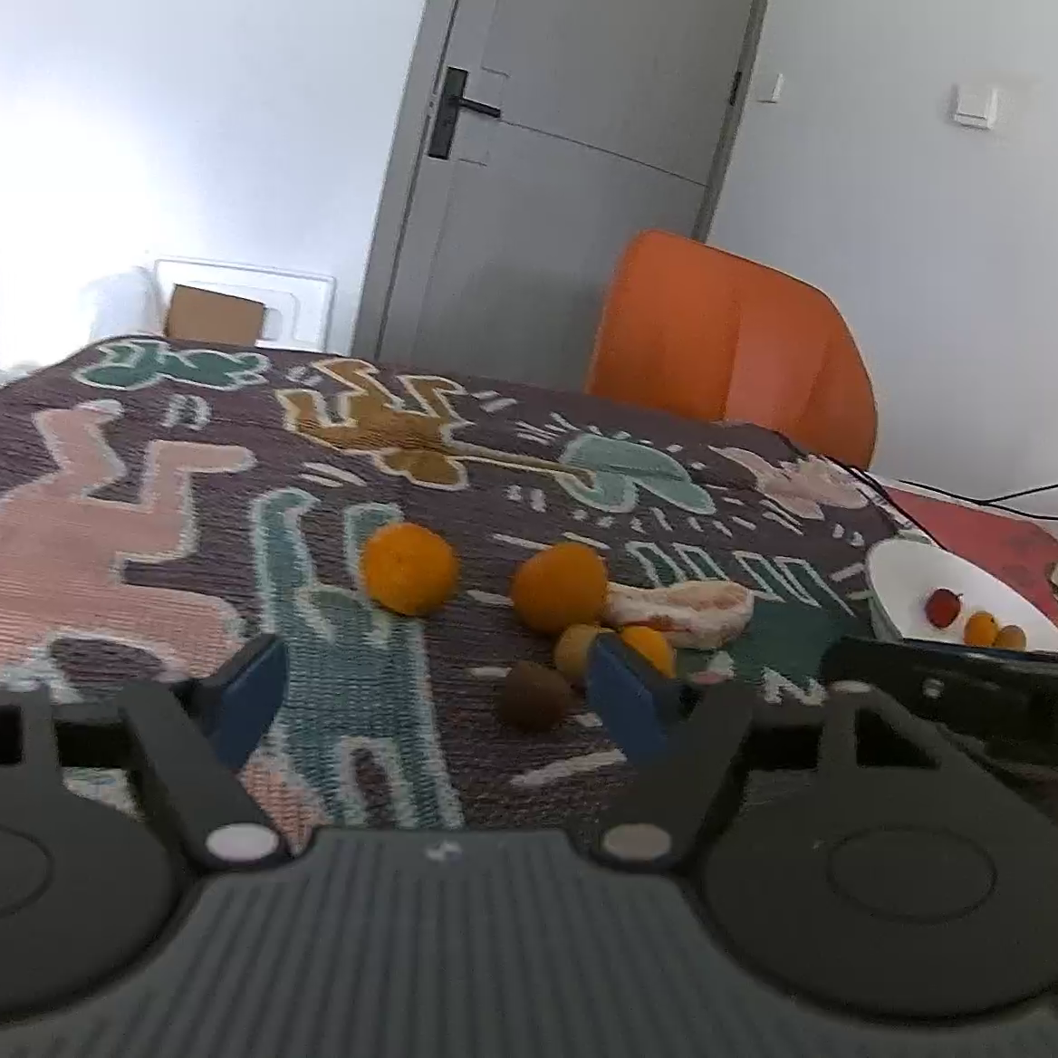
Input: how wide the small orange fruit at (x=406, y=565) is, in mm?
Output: 39 mm wide.
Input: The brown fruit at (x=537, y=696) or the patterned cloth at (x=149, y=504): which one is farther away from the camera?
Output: The patterned cloth is the farther one.
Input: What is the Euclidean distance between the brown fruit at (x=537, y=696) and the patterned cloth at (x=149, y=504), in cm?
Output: Looks like 18.9 cm.
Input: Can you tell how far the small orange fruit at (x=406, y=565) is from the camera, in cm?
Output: The camera is 25.0 cm from the small orange fruit at (x=406, y=565).
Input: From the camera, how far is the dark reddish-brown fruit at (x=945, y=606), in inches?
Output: Close to 13.0 in.
